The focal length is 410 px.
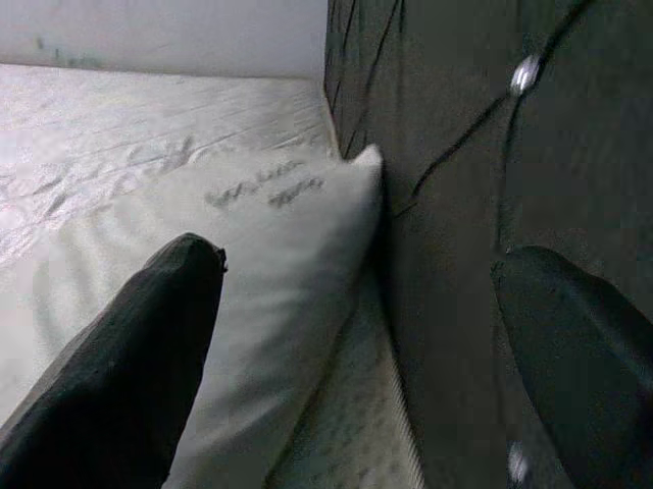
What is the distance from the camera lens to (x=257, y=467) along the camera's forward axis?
28.1 cm

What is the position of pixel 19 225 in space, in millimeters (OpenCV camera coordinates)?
(-468, -21, 629)

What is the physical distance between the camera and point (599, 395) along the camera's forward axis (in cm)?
6.6

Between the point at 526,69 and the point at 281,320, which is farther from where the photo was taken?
the point at 281,320

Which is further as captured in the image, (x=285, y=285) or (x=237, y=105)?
(x=237, y=105)

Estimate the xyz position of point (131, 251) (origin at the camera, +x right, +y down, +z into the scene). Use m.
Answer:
(-0.166, 0.010, 0.350)

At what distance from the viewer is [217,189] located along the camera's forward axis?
43.7 centimetres

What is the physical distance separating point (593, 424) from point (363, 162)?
50.6 cm

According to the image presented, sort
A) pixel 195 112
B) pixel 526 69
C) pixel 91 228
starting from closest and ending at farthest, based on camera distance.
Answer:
1. pixel 526 69
2. pixel 91 228
3. pixel 195 112

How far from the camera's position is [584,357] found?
69 mm

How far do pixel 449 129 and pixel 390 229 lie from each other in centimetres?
19.0

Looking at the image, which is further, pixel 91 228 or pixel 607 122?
pixel 91 228

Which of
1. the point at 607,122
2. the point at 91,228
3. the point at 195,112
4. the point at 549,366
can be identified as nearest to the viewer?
the point at 549,366

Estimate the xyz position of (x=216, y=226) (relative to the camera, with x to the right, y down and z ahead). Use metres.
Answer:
(-0.102, -0.012, 0.386)

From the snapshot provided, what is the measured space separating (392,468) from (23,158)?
2.746 feet

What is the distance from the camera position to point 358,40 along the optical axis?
0.727 meters

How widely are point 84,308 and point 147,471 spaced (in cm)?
27.4

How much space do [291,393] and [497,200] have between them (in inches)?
8.10

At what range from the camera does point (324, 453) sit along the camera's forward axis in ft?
1.249

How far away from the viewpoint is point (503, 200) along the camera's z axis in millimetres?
261

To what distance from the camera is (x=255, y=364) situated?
0.303m

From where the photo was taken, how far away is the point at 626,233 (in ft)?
0.553

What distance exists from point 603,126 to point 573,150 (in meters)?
0.019
